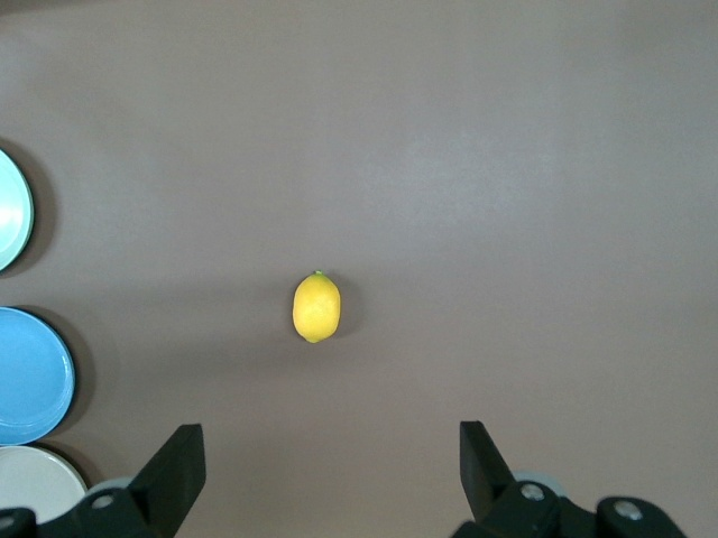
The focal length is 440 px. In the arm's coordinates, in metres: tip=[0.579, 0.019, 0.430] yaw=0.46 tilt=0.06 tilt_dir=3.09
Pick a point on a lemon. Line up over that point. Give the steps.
Lemon: pixel (318, 302)
Spot straight below the gripper: (366, 286)
Offset right in the picture ~ -0.057 m
Offset up in the picture ~ -0.010 m
Picture right, in the arm's axes = (cos(yaw), sin(yaw)) = (cos(0.46), sin(0.46)) = (0.896, 0.444)
Picture up, in the arm's axes = (-sin(yaw), cos(yaw)) = (-0.444, 0.896)
Move = offset right * picture right + offset up * picture up = -0.057 * (0.896, 0.444) + (-0.010) * (-0.444, 0.896) = (-0.047, -0.034) m
Goal = tip + move = (0.579, 0.019) + (-0.047, -0.034) = (0.532, -0.015) m
Length of the move = sqrt((-0.047)**2 + (-0.034)**2) = 0.058 m
Lined up to begin with (within 0.02 m)? 0.058 >= 0.02, so no
